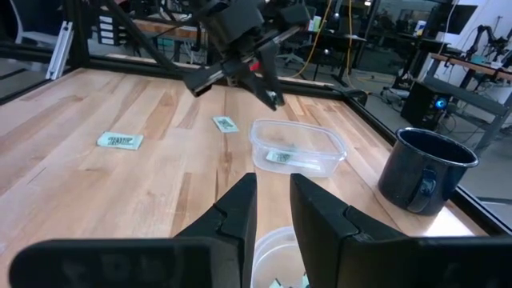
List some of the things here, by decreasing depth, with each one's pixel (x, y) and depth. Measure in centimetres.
black computer tower: [425, 105]; 310.0 cm
clear plastic container: [313, 132]; 50.6 cm
dark blue mug: [424, 168]; 32.3 cm
clear plastic container: [277, 254]; 26.0 cm

